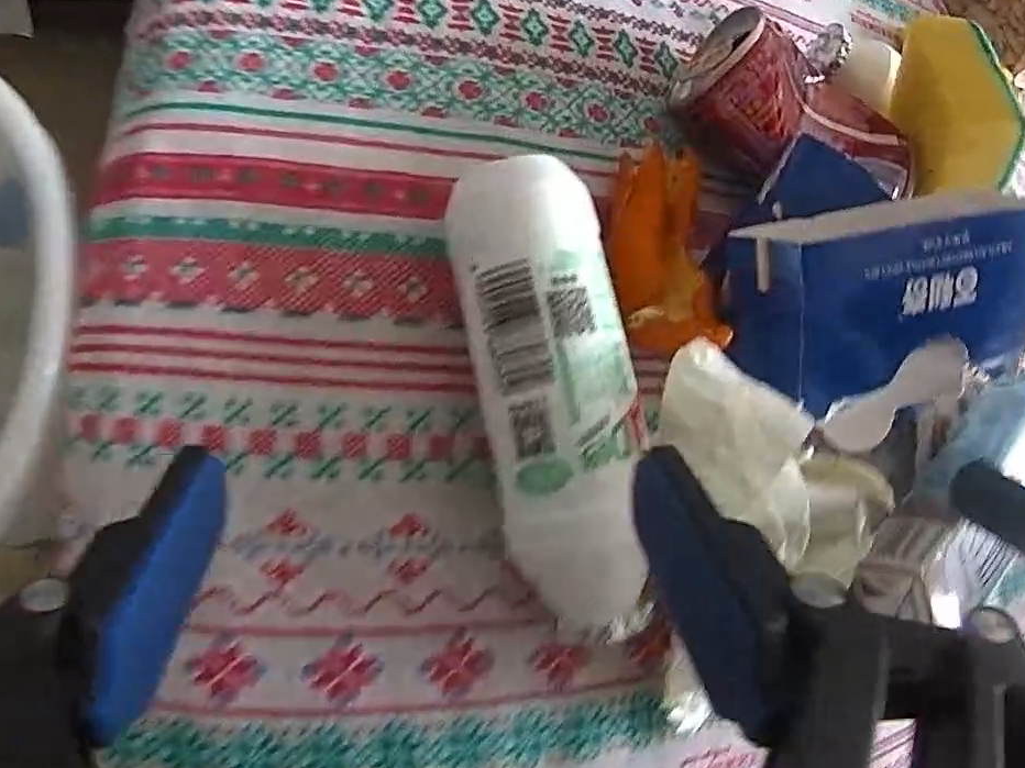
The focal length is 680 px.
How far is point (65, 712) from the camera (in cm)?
5.3
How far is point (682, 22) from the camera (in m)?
0.235
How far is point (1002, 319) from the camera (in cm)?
14.5
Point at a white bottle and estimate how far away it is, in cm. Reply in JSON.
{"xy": [550, 374], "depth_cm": 14.2}
